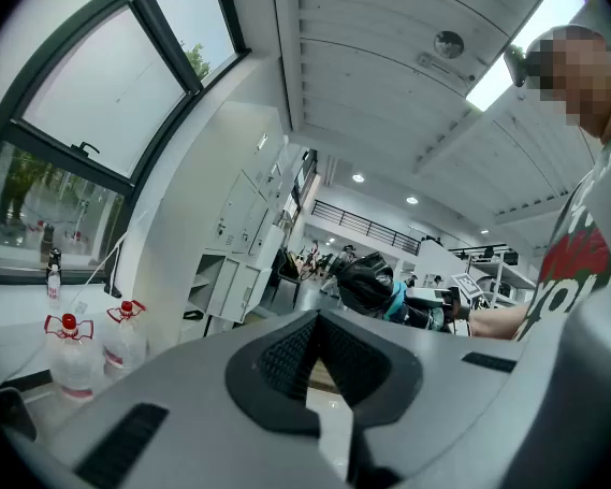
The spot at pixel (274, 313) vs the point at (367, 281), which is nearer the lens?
the point at (367, 281)
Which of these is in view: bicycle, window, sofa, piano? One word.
Window
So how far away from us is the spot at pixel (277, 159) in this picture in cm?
111.0 cm
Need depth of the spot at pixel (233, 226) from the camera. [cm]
93.7 cm
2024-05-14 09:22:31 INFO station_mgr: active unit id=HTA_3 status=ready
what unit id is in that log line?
The unit id is HTA_3.
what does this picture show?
It shows a bright workshop-like room seen past a grey and black gripper, with lockers and bottles to the left and a person on the right.
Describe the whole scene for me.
A wide-angle view of a bright indoor workspace with a white ceiling, lights and a railing further back. There are windows and large clear bottles with red caps on the left, pale lockers behind them, and a person in a patterned top on the right whose face is blurred. Grey and black gripper parts fill the foreground.
